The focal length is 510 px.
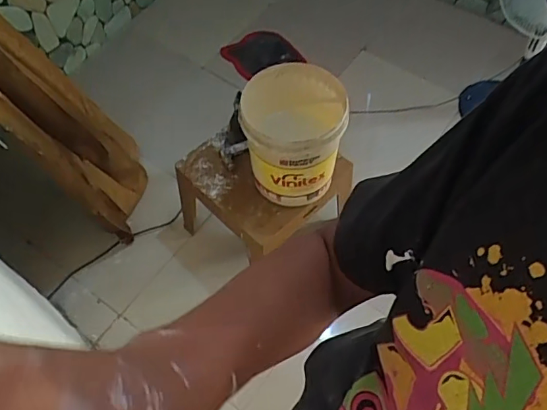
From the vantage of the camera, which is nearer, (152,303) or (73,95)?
(73,95)

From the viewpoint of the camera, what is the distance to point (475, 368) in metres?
0.28

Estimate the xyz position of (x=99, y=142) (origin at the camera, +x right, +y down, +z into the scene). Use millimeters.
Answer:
(-628, -225, 1838)

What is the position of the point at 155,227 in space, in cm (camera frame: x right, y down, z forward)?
(-48.7, 9.4, 210.4)

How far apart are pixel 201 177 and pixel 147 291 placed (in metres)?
0.60

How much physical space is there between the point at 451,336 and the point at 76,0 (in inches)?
88.15

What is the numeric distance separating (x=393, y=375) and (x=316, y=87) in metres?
1.20

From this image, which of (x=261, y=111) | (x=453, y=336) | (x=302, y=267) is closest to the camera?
(x=453, y=336)

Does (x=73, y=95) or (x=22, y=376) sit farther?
(x=73, y=95)

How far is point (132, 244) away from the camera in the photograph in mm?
2029

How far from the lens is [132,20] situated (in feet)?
8.24

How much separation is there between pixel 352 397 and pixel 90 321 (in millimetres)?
1669

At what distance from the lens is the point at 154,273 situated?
79.54 inches

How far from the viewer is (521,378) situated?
24.9 centimetres

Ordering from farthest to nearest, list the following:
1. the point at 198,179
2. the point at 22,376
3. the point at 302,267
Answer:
the point at 198,179, the point at 302,267, the point at 22,376

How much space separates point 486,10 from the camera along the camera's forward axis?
253.9 cm

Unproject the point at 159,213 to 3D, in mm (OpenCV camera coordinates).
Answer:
(-480, 35, 2147)

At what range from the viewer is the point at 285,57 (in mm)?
2540

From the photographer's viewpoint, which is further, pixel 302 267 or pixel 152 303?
pixel 152 303

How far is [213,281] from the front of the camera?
203.6cm

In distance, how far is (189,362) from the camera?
241 mm

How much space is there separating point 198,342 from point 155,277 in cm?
182.4

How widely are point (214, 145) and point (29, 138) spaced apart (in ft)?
1.98
